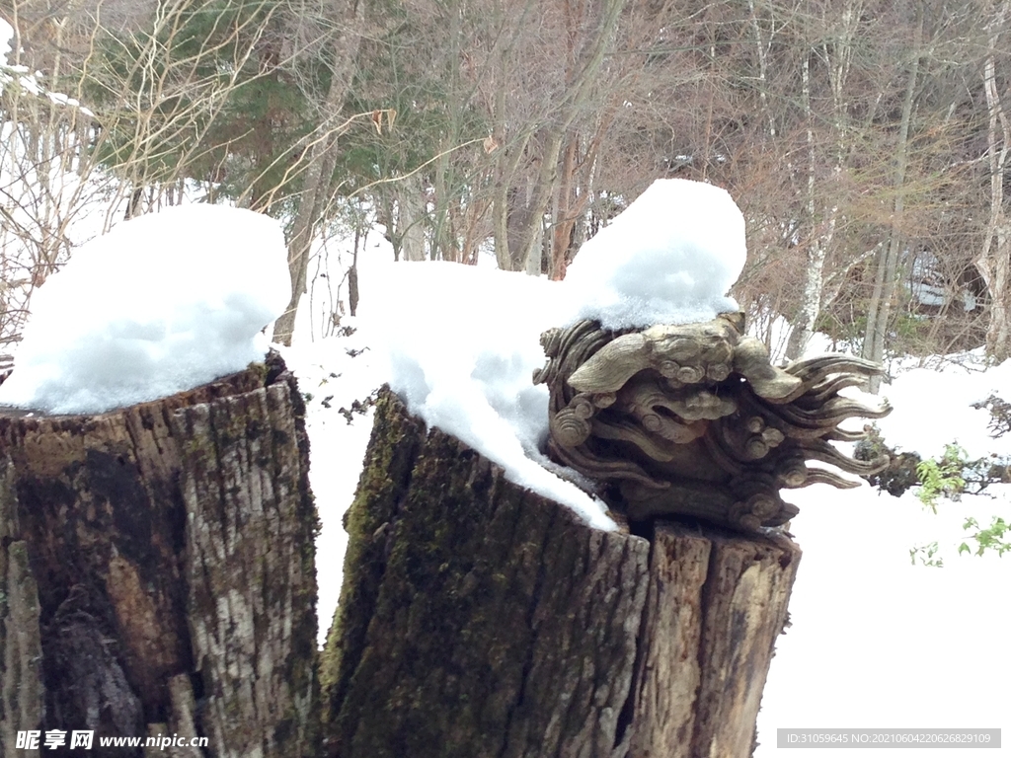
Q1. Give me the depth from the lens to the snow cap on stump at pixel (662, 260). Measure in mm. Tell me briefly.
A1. Somewhere near 1092 mm.

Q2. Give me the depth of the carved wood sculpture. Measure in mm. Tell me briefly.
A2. Somewhere near 1024 mm.

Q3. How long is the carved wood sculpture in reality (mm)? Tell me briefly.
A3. 344 mm end to end.

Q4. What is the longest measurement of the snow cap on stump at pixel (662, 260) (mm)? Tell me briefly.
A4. Probably 193 mm.

